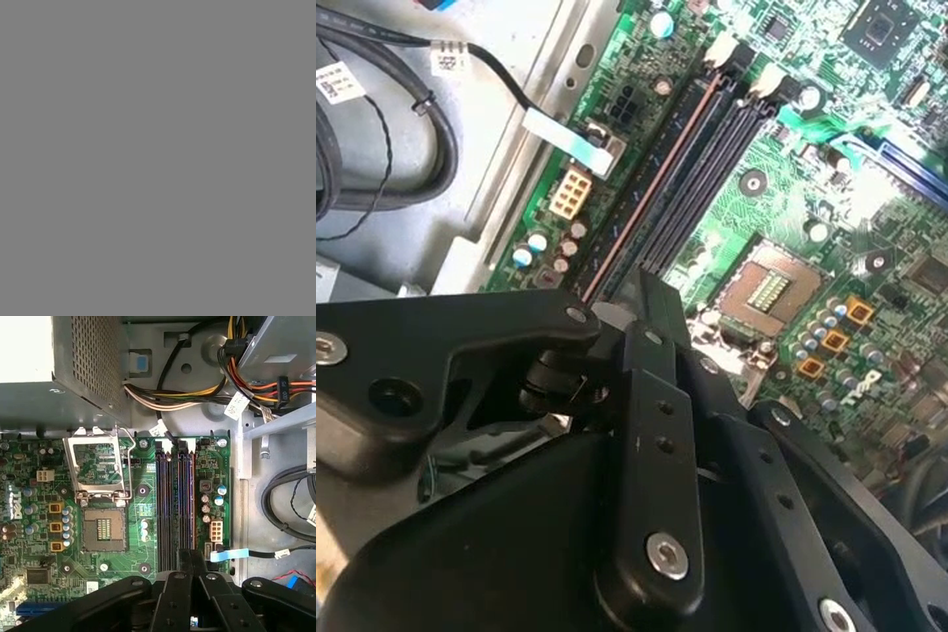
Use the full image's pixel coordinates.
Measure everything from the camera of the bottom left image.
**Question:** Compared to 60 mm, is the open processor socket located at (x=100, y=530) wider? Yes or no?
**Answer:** no

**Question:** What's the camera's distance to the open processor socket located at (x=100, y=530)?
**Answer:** 0.247 m

